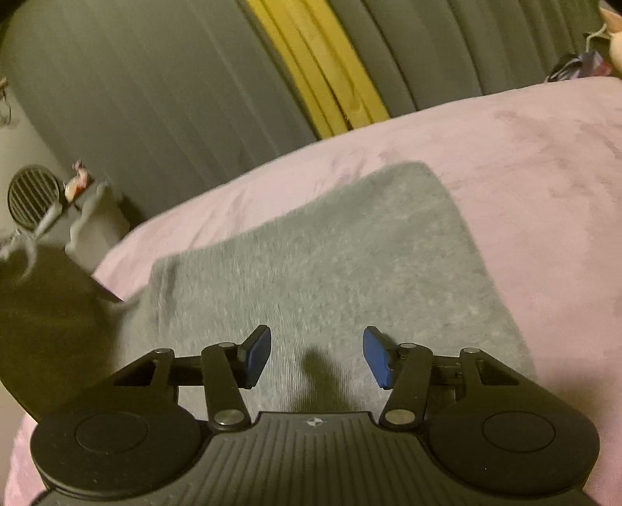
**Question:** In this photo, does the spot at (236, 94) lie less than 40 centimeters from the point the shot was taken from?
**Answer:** No.

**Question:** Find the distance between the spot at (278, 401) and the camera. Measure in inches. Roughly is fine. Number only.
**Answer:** 6

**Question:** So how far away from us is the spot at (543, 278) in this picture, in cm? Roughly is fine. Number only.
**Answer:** 16

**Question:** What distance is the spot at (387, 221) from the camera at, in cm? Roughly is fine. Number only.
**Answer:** 21

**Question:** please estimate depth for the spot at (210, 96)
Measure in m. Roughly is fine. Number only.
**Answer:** 1.04

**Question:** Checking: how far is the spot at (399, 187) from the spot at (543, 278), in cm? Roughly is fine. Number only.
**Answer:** 13

